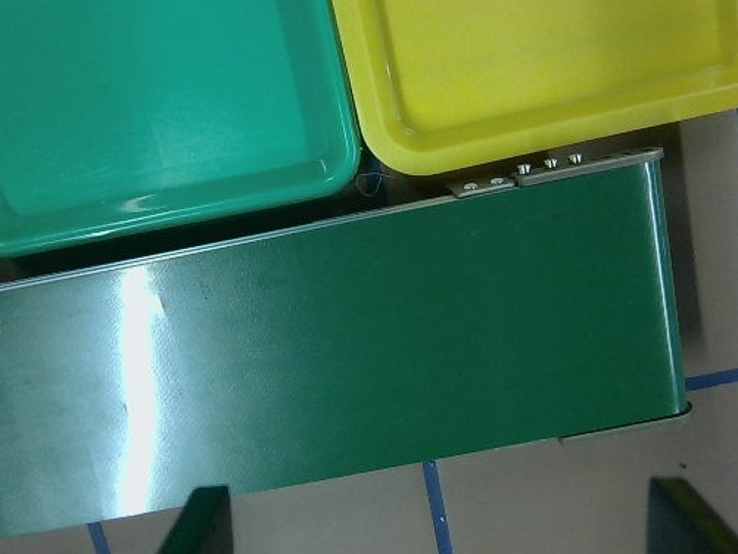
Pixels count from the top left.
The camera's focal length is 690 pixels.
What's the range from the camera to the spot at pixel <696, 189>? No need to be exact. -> 17 inches
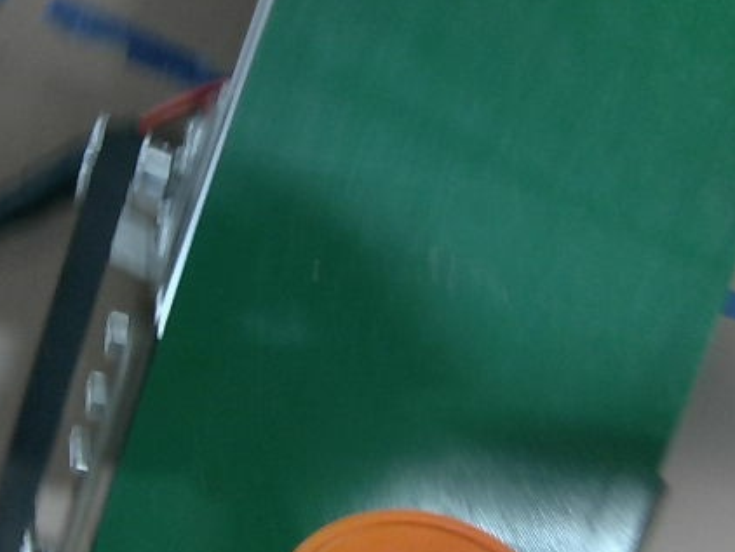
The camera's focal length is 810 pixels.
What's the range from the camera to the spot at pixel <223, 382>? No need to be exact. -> 8 inches
